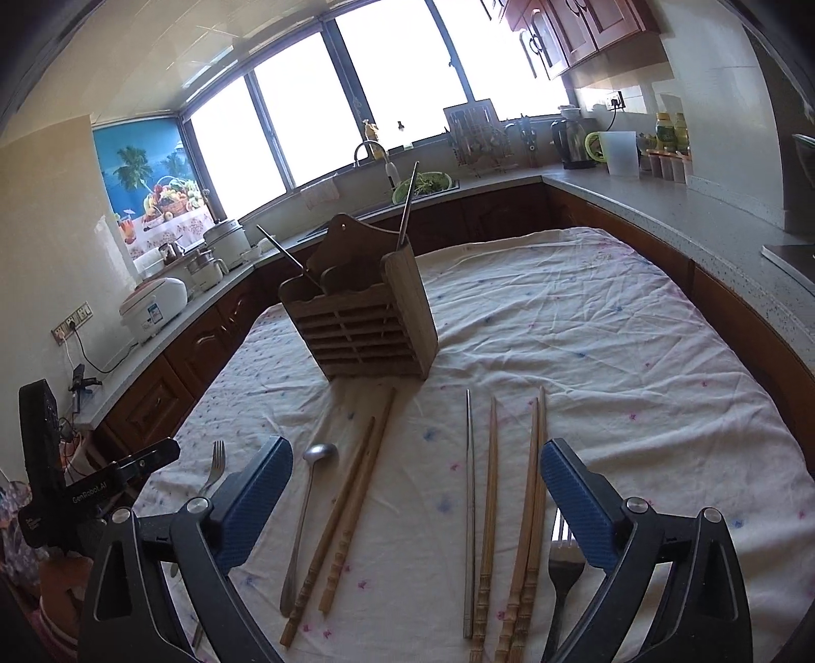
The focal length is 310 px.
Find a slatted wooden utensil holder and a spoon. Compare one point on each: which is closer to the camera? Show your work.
Slatted wooden utensil holder: pixel (366, 321), depth: about 32.0 cm
Spoon: pixel (315, 452), depth: about 28.8 cm
Depths: 28.8 < 32.0
Closer: spoon
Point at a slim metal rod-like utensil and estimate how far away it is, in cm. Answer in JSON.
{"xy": [471, 452], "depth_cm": 24.6}
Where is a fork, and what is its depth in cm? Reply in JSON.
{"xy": [567, 562], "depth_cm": 13.6}
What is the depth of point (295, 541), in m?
0.212
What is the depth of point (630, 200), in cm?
50.2
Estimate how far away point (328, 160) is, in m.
1.765
